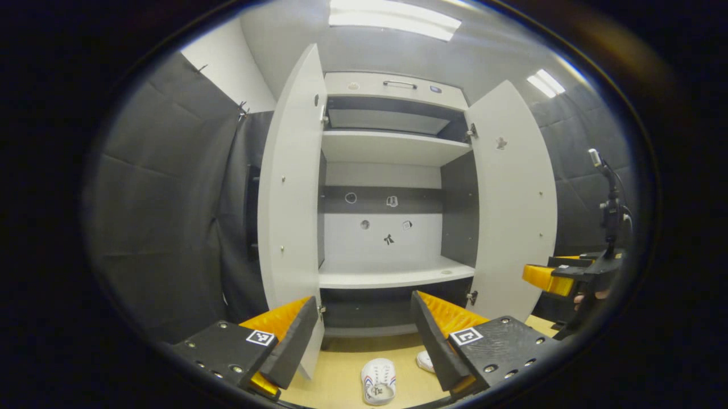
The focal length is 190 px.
Who's farther from the camera here, point (518, 229) or point (477, 312)?
Point (477, 312).
Who's farther from the camera here, point (455, 212) or point (384, 273)?
Point (455, 212).
Who's farther from the camera here, point (219, 286) or point (278, 118)?
Point (219, 286).
How far does point (488, 155) lie from the point of view of this shot?
39.9 cm.
